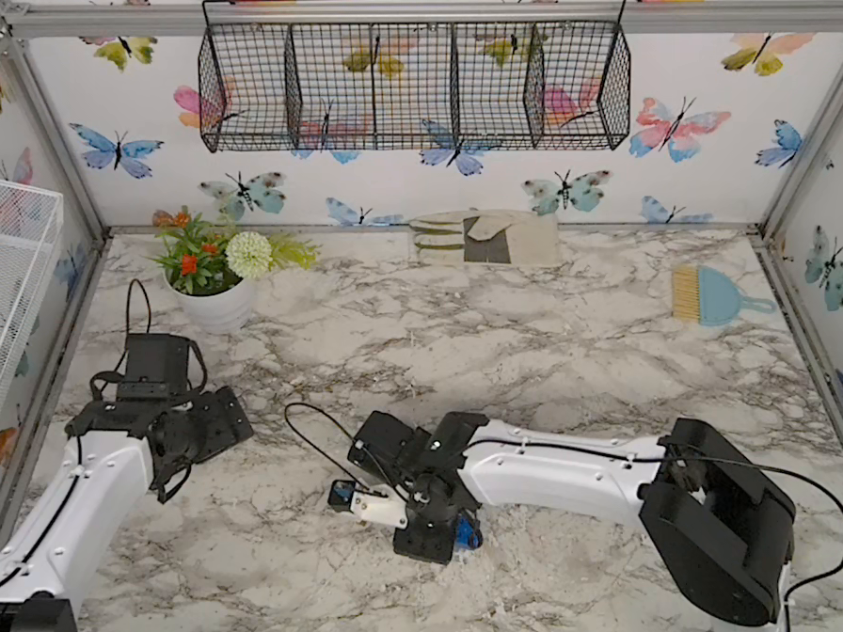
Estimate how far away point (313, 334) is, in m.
1.100
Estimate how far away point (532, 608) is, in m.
0.842
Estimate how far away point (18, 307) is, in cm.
68.1
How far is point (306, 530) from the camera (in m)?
0.901
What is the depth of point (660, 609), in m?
0.840
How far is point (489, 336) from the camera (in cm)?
110.0
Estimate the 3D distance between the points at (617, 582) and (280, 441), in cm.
46.8
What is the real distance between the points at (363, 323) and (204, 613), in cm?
46.1
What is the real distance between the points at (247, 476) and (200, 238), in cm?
33.5
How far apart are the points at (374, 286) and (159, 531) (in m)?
0.486
